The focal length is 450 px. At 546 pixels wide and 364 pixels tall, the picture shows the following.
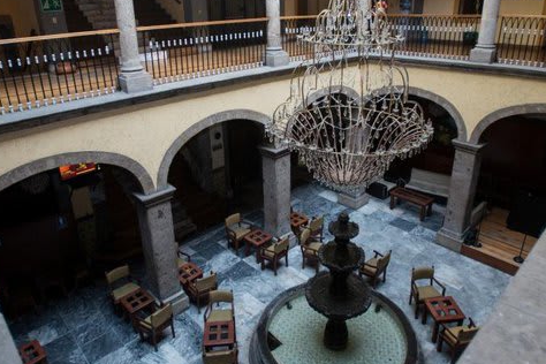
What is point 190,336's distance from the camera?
26.6ft

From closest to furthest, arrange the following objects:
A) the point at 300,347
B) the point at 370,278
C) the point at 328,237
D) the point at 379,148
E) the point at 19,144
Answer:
the point at 379,148
the point at 19,144
the point at 300,347
the point at 370,278
the point at 328,237

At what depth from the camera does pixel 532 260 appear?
2.97 m

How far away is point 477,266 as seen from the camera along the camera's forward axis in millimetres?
9895

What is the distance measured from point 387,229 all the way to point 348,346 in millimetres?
4270

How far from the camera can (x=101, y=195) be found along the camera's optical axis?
10.7m

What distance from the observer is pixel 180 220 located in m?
11.5

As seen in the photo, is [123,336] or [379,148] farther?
[123,336]

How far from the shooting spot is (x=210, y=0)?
39.5 feet

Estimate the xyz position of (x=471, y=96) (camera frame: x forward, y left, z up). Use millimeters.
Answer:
(9329, -4113, 1785)

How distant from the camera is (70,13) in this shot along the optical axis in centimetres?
1085

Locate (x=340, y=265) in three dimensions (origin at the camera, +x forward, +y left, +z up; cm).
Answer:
(639, -93, -114)

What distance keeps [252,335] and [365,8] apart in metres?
7.94

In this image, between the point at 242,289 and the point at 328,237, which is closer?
the point at 242,289

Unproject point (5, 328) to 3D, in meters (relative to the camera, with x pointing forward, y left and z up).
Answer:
(2.22, 1.28, -0.70)

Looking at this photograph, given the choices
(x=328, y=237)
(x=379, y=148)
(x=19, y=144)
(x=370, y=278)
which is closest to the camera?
(x=379, y=148)

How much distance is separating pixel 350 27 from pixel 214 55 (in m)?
5.93

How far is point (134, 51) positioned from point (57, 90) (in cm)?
156

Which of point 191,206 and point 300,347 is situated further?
point 191,206

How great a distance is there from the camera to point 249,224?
38.0 feet

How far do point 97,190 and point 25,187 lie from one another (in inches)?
59.2

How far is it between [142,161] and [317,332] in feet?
13.4

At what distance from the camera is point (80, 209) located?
407 inches
